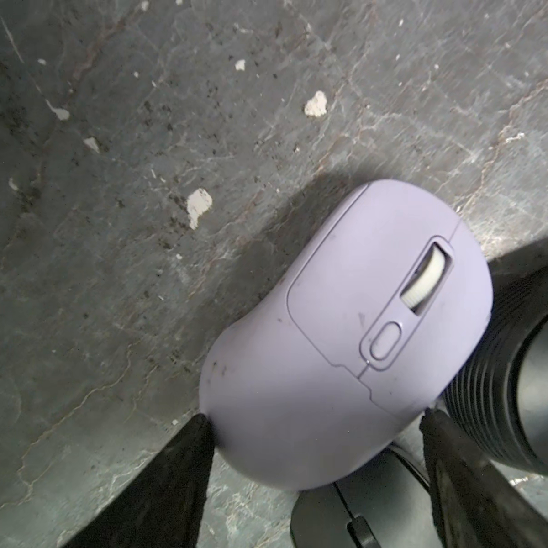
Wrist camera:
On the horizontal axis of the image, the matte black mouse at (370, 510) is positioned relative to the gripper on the right.
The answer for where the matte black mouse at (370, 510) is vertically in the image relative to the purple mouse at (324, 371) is down.
